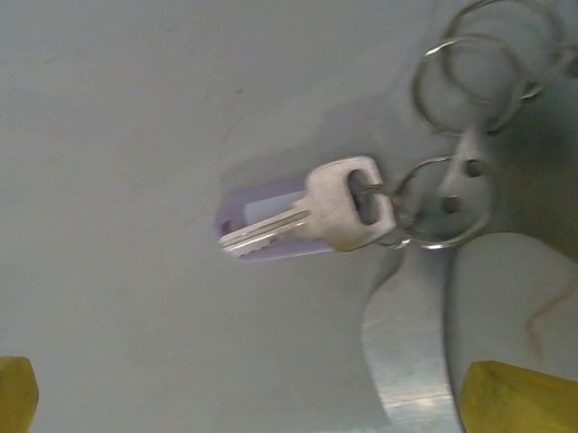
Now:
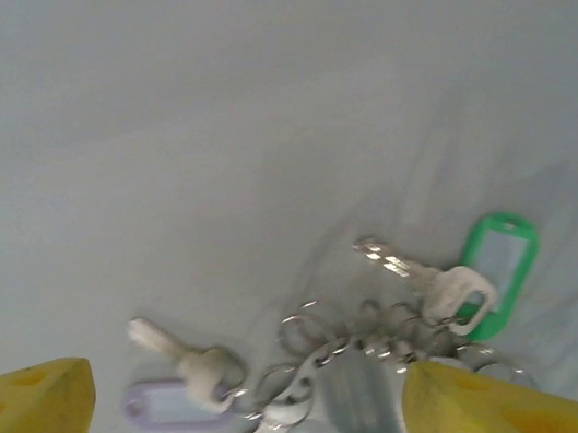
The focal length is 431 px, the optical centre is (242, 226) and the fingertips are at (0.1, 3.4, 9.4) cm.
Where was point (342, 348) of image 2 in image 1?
[537, 87]
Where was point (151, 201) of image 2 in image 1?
out of view
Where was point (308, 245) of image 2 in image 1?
out of view
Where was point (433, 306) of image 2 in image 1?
out of view
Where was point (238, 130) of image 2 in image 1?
out of view
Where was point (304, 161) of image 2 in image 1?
out of view
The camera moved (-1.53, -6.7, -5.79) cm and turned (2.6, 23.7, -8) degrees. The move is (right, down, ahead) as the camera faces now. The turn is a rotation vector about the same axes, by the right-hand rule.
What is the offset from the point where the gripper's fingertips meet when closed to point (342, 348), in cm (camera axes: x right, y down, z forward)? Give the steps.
In image 1: (537, 87)
Lens distortion: small
Corrected for the turn = (537, 87) rotated by (-2.6, -23.7, 8) degrees = (334, 153)
Parallax in y = 153 − 348 = -195 px
Pixels from centre = 153 − 226 = -73 px
Depth = (focal length × move down − pixels from centre × move ahead) / parallax = (431 × (-6.7) − (-73) × (-5.79)) / (-195) = (-2887.7 − 422.67) / (-195) = -3310.37 / (-195) = 17.0 cm
Right of the camera = (x − centre x) × depth / focal length = (342 − 242) × 17.0 / 431 = 3.9 cm
Down from the camera = (y − centre y) × depth / focal length = (348 − 226) × 17.0 / 431 = 4.8 cm
Offset = (right, down, depth) − fingertips = (3.9, 4.8, 17.0) − (0.1, 3.4, 9.4) = (3.8, 1.4, 7.6) cm
If I closed now, would that point be between the fingertips? no
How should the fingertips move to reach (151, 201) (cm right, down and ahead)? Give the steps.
In image 1: out of view, so can't triangulate
Estimated depth ≈ 17.1 cm
Right of the camera = (x − centre x) × depth / focal length = (151 − 242) × 17.1 / 431 = -3.6 cm
Down from the camera = (y − centre y) × depth / focal length = (201 − 226) × 17.1 / 431 = -1.0 cm
Offset = (right, down, depth) − fingertips = (-3.6, -1.0, 17.1) − (0.1, 3.4, 9.4) = (-3.7, -4.4, 7.7) cm
If I closed now, would that point be between the fingertips? no
